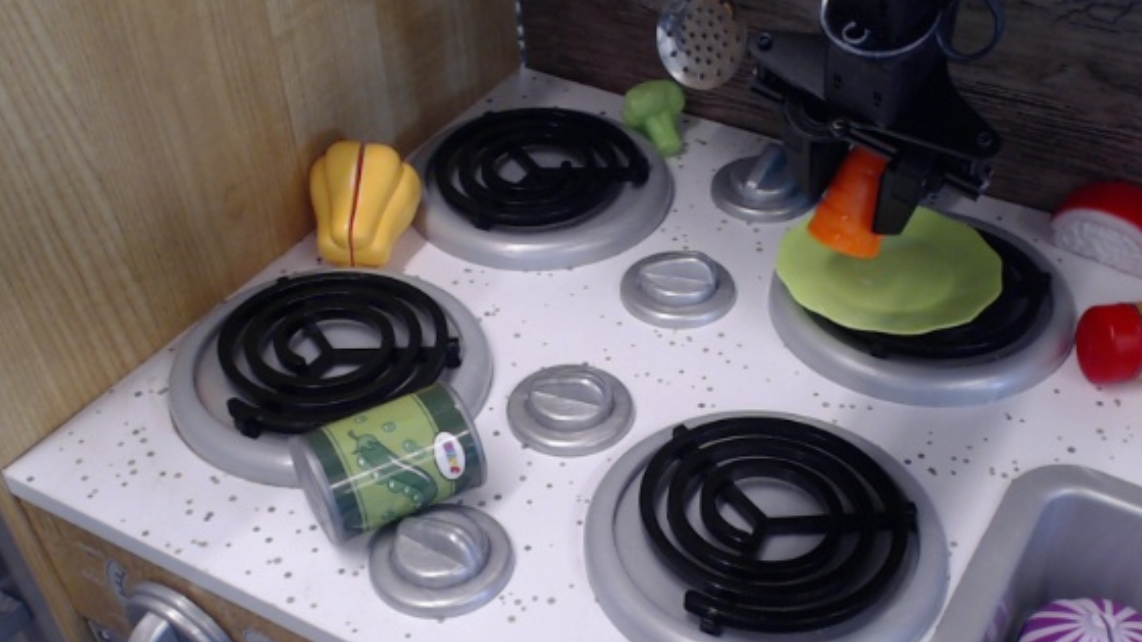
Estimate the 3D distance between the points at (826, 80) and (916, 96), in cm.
3.4
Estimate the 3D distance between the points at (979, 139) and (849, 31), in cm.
6.8
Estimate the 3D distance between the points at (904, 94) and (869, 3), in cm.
4.9
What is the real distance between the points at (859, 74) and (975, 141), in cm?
5.1
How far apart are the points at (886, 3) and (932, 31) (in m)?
0.027
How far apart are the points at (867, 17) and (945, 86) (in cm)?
6.3
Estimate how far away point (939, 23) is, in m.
0.414
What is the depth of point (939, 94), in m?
0.457
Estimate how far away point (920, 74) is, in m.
0.447
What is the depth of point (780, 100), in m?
0.492
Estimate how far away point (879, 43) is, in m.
0.414
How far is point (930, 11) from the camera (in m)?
0.402
